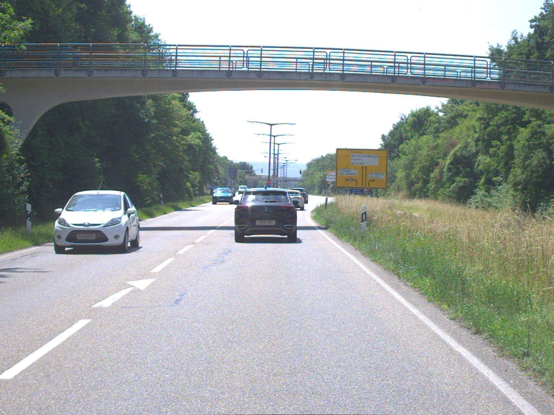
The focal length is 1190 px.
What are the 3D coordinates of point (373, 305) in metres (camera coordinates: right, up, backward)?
(1.23, -1.25, -15.09)

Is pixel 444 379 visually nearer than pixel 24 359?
Yes

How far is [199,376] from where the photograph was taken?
31.6 feet

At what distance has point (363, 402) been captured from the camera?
8.50 metres

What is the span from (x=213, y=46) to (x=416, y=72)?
8.03m

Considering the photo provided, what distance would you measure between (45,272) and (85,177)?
39844 millimetres

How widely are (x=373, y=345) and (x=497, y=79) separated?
122 ft

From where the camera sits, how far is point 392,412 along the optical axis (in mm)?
8226

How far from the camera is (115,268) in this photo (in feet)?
72.2

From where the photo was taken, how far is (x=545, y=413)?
8.19 meters

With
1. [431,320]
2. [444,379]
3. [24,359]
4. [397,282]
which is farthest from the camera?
[397,282]

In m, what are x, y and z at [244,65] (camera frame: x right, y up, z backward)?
(-1.23, 5.45, -45.84)

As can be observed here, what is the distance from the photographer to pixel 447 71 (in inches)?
1843

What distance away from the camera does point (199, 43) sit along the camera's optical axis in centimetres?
4565

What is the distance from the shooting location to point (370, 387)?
9.14 meters

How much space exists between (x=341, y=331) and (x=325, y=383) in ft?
11.0

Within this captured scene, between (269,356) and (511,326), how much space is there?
103 inches

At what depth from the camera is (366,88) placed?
49056 millimetres

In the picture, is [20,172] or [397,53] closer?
[20,172]

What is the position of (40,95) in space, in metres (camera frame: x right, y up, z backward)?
(-9.18, 4.33, -46.17)

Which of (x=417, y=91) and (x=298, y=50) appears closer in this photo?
(x=298, y=50)

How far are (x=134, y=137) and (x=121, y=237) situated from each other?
151 feet

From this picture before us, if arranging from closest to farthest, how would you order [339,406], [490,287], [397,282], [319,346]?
[339,406] → [319,346] → [490,287] → [397,282]
